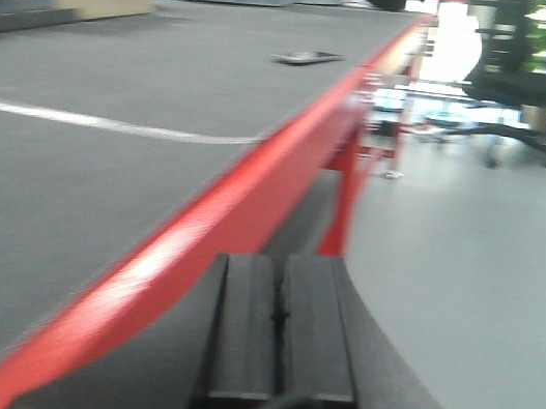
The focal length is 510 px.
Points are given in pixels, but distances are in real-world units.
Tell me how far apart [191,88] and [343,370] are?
76.7 cm

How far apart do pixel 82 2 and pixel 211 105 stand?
1.884 feet

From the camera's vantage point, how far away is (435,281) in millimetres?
1944

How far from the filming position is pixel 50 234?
0.37 m

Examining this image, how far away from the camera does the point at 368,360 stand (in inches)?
3.30

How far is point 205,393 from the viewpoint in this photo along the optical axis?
7.6 centimetres

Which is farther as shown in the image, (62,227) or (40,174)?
(40,174)

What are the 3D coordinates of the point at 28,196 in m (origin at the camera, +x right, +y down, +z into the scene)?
(-0.205, -0.007, 0.427)

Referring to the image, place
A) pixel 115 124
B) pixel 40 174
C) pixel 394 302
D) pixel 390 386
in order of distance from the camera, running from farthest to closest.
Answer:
pixel 394 302, pixel 115 124, pixel 40 174, pixel 390 386

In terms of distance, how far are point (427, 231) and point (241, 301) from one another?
91.00 inches

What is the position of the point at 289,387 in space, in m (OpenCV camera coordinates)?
(0.003, 0.028, 0.078)

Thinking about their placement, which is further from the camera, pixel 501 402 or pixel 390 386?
pixel 501 402

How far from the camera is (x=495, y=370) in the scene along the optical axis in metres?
1.53

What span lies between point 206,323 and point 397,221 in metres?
2.37

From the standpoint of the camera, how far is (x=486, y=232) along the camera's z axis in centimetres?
230.8

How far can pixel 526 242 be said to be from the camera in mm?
2239

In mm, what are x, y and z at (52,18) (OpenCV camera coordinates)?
(-452, -383, 1023)

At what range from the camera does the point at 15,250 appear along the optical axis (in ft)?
1.15

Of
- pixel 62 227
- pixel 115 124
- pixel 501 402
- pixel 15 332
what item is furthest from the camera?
pixel 501 402

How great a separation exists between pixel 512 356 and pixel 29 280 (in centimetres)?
159.7

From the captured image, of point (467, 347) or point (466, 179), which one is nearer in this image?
point (467, 347)

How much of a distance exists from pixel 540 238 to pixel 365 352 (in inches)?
97.66

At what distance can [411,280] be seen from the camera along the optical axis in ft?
6.38
